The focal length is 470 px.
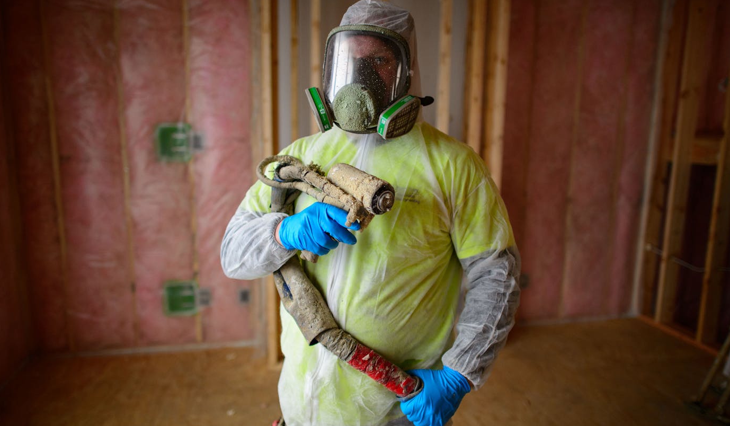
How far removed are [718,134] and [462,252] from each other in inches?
116

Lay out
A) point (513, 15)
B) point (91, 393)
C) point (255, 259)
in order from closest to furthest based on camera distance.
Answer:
point (255, 259)
point (91, 393)
point (513, 15)

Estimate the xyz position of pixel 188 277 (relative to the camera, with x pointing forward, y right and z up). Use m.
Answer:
(3.03, -1.14, -0.42)

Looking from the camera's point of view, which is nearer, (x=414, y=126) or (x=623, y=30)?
(x=414, y=126)

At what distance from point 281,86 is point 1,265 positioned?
184 cm

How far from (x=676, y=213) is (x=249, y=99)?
307 centimetres

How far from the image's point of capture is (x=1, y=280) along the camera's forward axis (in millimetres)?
2577

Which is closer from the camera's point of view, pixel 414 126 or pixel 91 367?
pixel 414 126

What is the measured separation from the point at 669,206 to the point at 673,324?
2.98 ft

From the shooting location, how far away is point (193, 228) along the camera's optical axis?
298 cm

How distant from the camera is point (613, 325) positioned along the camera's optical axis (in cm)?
360

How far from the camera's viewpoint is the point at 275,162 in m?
1.20

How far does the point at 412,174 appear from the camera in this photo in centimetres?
118

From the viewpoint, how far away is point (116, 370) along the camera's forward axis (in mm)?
2840

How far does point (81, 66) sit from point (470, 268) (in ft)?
8.62

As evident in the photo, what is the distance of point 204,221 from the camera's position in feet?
9.77

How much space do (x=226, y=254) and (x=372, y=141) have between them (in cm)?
50

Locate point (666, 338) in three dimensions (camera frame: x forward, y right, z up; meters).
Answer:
(3.34, 2.16, -0.90)

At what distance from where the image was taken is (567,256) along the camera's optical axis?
3.55 m

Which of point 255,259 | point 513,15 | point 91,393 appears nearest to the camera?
point 255,259

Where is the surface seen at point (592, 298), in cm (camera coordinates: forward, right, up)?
(367, 179, -67)

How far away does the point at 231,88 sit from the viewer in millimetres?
2862

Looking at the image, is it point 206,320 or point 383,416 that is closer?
point 383,416
